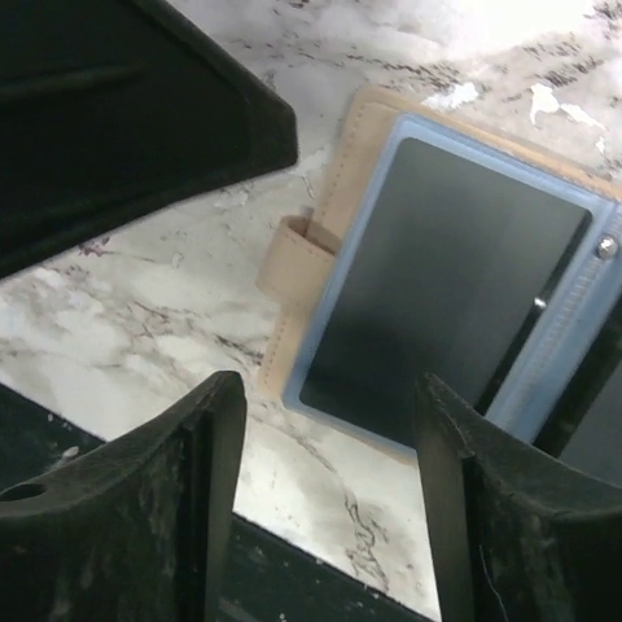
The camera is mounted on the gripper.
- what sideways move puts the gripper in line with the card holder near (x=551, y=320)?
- right 6.2cm
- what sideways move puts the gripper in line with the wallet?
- left 0.6cm
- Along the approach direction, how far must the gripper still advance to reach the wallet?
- 4.8cm
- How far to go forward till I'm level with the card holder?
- 1.7cm
